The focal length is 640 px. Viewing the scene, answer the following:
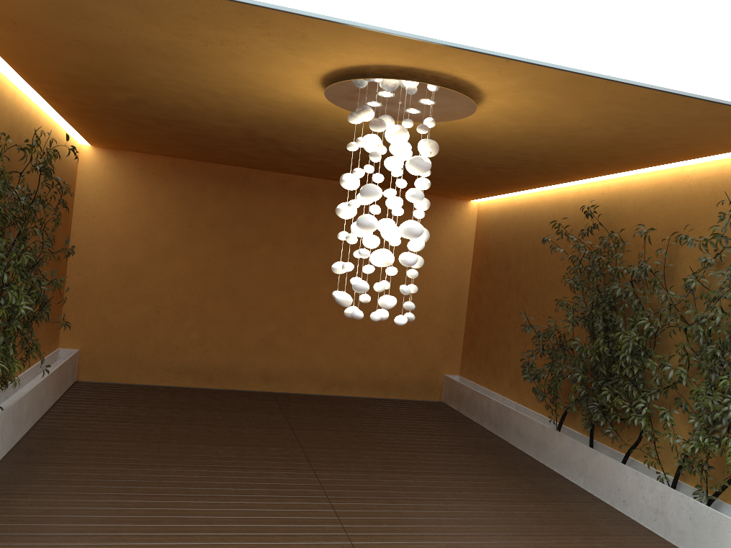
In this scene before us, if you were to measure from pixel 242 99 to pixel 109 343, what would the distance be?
15.5 feet

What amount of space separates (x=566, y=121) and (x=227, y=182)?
17.1 ft

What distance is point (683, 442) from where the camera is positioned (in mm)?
4663

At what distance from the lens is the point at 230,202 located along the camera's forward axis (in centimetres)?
857

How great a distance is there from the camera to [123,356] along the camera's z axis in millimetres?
8298

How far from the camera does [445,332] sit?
9.42 m

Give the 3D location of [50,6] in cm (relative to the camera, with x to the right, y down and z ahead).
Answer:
(-165, -140, 334)

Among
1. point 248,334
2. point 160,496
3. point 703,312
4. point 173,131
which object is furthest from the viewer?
point 248,334

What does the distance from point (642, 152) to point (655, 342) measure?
156 cm

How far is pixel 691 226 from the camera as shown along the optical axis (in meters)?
5.31

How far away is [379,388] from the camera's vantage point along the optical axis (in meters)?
9.20

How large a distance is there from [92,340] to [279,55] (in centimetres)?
578

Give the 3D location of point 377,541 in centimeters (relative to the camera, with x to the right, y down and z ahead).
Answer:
(8, 179, 428)

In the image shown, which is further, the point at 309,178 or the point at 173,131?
the point at 309,178

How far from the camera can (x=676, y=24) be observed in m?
3.58

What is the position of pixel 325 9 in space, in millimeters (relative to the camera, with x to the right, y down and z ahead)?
(-191, -1275, 3083)

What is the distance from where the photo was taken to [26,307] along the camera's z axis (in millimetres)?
4063

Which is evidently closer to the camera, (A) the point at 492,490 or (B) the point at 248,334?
(A) the point at 492,490

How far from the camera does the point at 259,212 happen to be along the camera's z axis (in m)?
8.68

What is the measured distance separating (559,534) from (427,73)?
3444mm

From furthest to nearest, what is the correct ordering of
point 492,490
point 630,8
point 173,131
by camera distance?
point 173,131, point 492,490, point 630,8

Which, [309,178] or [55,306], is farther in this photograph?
[309,178]

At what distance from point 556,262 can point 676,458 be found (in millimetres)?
2721
